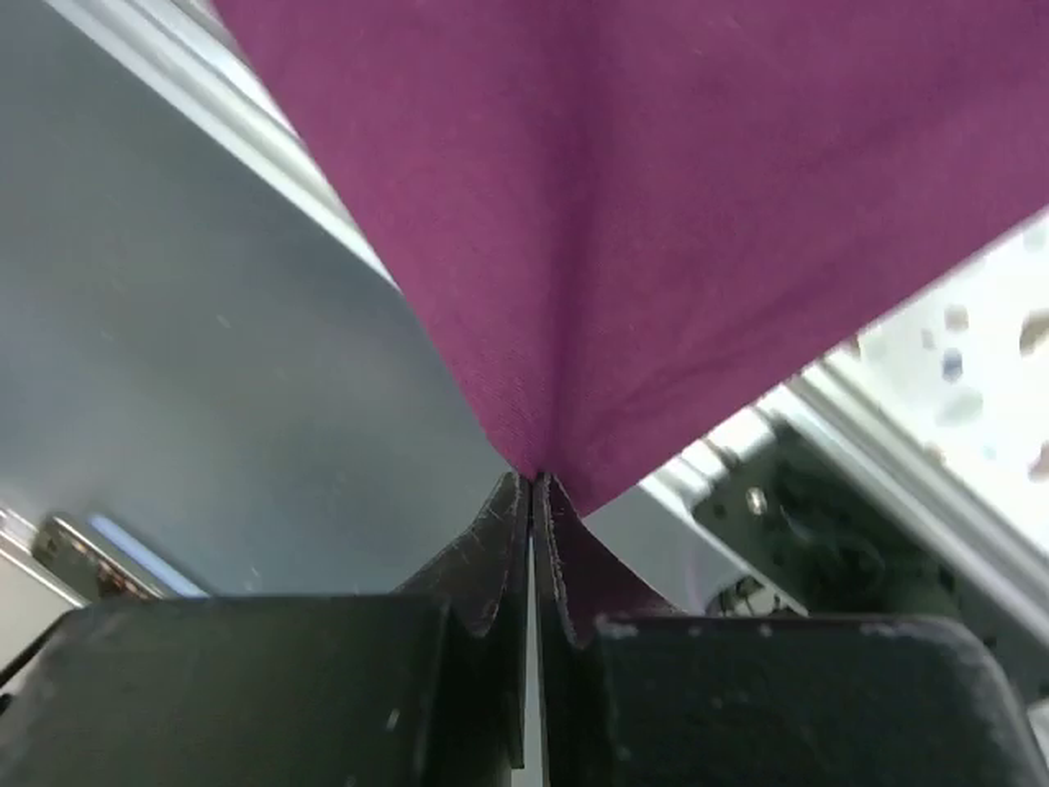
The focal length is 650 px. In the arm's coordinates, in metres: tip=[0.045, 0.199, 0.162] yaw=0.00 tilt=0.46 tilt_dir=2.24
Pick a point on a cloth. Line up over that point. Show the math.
Cloth: pixel (656, 213)
Going straight down, the gripper lands at: (624, 303)
Gap right in the image ≈ 0.008 m
Gap up in the image ≈ 0.031 m
Image right, in the arm's axes = (cos(yaw), sin(yaw)) = (cos(0.00), sin(0.00)) = (1.000, 0.000)
Image up, in the arm's axes = (-sin(yaw), cos(yaw)) = (0.000, 1.000)
Move = gap right * image right + gap up * image up = 0.008 * (1.000, 0.000) + 0.031 * (0.000, 1.000) = (0.008, 0.031) m
Target = tip + move = (0.045, 0.199) + (0.008, 0.031) = (0.053, 0.230) m
Distance to move = sqrt(0.008^2 + 0.031^2) = 0.032 m
Lined up before moving (within 0.02 m)? 0.032 >= 0.02, so no
